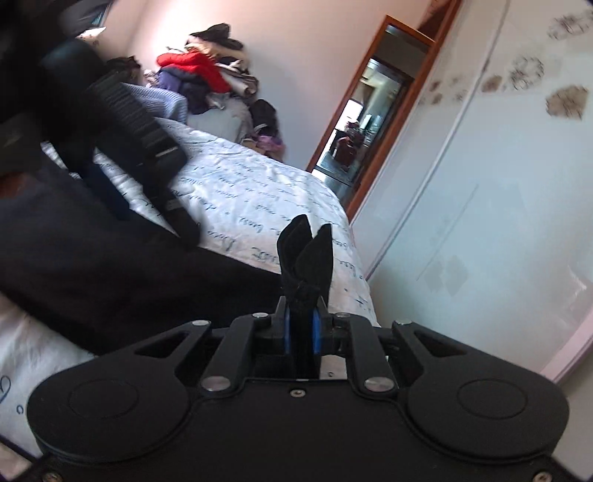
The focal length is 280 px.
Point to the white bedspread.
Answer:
(237, 193)

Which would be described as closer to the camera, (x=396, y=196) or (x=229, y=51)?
(x=396, y=196)

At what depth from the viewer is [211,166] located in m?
0.506

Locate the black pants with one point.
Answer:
(111, 274)

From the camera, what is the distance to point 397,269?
0.892 m

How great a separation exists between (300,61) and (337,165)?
7.862ft

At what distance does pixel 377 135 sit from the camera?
13.382ft

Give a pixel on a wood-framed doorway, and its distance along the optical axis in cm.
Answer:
(371,111), 380.9 cm

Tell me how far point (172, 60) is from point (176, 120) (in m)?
1.181

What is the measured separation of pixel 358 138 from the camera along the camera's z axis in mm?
4337

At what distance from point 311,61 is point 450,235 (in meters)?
2.386

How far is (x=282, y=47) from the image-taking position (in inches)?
88.03

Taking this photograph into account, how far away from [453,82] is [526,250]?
1.022 meters

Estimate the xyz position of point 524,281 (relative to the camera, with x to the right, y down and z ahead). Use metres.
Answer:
(0.397, 0.074, 0.361)

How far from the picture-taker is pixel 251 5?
204.2 cm

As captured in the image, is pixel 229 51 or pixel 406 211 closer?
pixel 406 211

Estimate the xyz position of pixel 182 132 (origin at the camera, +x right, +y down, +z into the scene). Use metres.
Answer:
(-0.317, -0.291, 0.663)

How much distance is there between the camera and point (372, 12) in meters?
1.995

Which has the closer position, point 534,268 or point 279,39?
point 534,268

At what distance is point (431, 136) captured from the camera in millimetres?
1065
